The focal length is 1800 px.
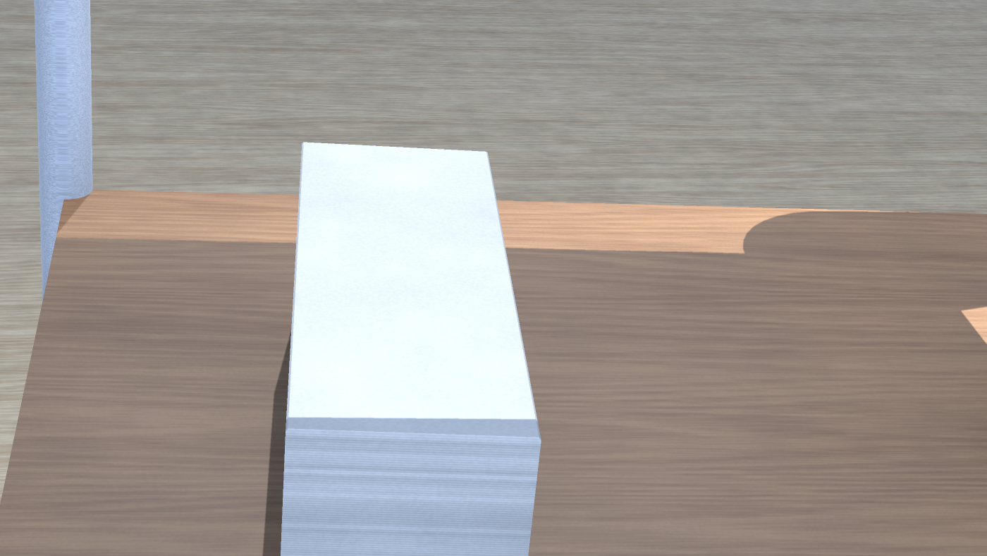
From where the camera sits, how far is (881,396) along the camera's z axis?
1.483ft

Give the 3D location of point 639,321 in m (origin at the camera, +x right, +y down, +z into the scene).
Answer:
(0.039, 0.012, 0.478)

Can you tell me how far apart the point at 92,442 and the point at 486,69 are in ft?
12.92

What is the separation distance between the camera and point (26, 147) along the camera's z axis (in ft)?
11.94

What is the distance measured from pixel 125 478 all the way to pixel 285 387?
0.05 meters

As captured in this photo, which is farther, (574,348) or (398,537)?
(574,348)

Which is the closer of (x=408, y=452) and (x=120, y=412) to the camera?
(x=408, y=452)

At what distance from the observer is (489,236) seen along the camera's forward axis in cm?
40.2

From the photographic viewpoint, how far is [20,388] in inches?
109.85

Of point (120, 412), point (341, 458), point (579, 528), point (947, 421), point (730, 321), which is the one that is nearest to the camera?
point (341, 458)

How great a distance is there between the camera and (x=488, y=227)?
1.331 feet

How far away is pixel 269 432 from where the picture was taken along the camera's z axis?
41.2 centimetres

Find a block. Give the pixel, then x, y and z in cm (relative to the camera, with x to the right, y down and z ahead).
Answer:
(405,362), at (-1.7, 1.6, 34.6)

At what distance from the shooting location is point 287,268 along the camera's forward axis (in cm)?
48.8

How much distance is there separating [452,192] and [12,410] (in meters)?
2.43

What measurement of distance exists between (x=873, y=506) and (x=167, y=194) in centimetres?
23.0

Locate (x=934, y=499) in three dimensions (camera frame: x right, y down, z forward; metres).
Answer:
(0.101, 0.051, 0.410)

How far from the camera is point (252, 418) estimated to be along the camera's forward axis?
16.39 inches
